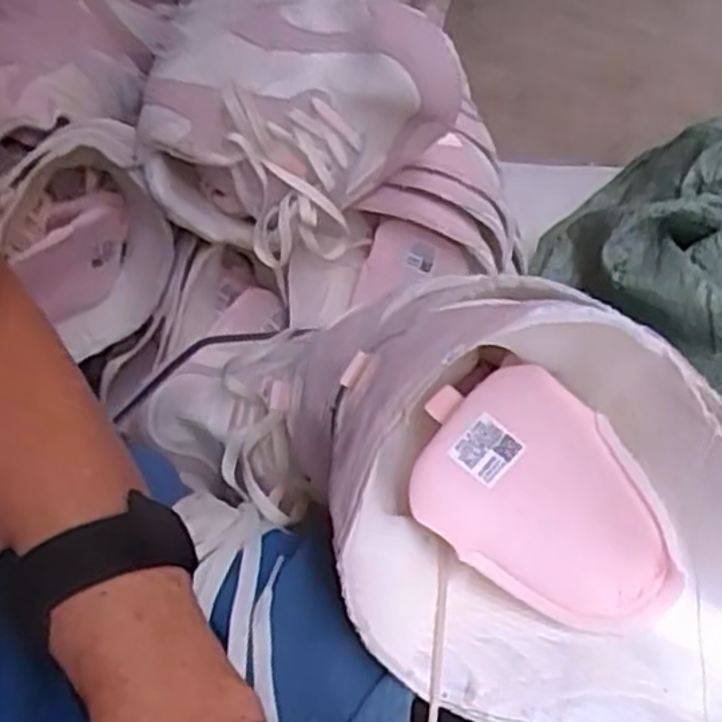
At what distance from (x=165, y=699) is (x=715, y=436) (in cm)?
22.0

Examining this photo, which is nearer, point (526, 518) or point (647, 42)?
point (526, 518)

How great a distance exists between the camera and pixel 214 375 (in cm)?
59.0

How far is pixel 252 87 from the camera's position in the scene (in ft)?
2.04

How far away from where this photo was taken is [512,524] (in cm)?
36.8

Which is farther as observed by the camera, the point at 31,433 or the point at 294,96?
the point at 294,96

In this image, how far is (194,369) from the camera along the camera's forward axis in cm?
59.3

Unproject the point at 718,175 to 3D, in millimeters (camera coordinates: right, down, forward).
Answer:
(340, -175, 794)

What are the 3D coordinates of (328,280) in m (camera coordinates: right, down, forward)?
(-0.026, -0.069, 0.770)

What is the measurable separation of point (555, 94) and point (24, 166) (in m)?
0.73

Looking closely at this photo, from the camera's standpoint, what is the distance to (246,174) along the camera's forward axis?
646 millimetres

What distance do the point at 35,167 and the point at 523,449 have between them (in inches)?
19.44

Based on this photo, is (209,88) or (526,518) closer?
(526,518)

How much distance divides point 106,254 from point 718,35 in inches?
36.15

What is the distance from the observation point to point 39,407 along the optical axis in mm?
322

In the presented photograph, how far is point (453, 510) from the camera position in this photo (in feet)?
1.22

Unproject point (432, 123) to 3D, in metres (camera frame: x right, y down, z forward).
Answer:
(0.054, -0.169, 0.634)

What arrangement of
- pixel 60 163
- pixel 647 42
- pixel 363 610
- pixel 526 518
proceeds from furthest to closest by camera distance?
pixel 647 42
pixel 60 163
pixel 526 518
pixel 363 610

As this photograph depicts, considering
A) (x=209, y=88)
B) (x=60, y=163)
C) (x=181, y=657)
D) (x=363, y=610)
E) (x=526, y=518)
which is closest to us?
(x=181, y=657)

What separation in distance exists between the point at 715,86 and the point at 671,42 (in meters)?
0.09

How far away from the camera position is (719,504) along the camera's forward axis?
328 mm

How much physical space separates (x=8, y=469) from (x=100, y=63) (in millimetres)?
537

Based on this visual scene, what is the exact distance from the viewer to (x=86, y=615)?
29.0cm
